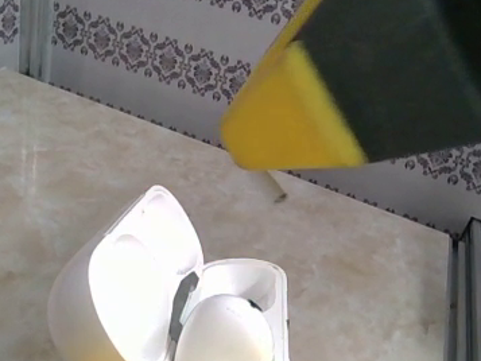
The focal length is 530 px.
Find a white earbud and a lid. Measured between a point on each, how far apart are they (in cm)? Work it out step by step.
White earbud: at (224, 350), depth ≈ 7.7 cm
Lid: at (111, 297), depth ≈ 7.6 cm
Difference in the image plane ≈ 1.8 cm
Depth difference = 7.7 − 7.6 = 0.1 cm
Distance = √(difference in the image plane² + depth difference²) = √(1.8² + 0.1²) = 1.8 cm
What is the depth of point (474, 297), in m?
0.565
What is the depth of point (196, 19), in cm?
76.8
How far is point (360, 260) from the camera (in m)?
0.577
